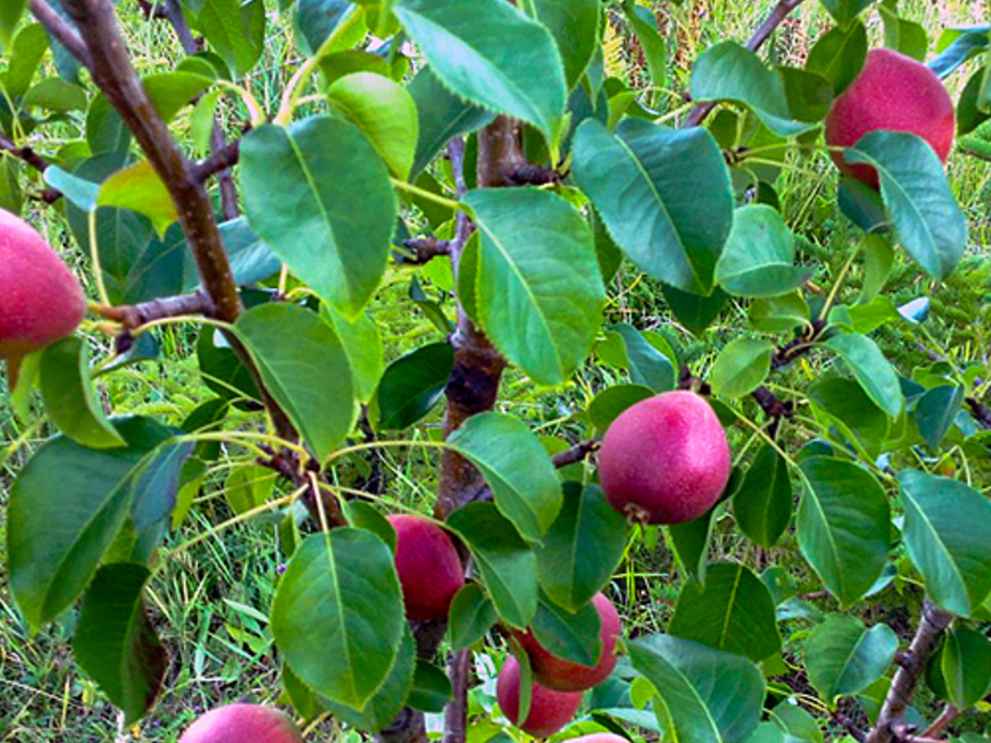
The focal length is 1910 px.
The camera sees the green leaf at pixel 70,515 at a depth of 73 centimeters.
The real-world length of the green leaf at pixel 70,515 comes to approximately 8 centimeters.
